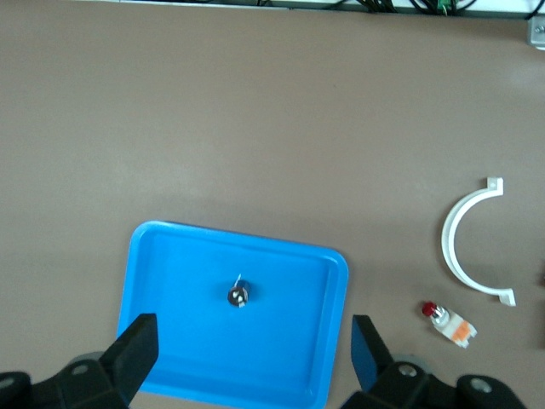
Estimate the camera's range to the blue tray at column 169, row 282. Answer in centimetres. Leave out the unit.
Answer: 52.6
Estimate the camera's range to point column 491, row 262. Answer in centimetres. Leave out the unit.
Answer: 52.3
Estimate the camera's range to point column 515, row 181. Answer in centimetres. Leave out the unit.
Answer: 52.0
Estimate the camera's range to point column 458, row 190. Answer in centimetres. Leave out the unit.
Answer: 52.1
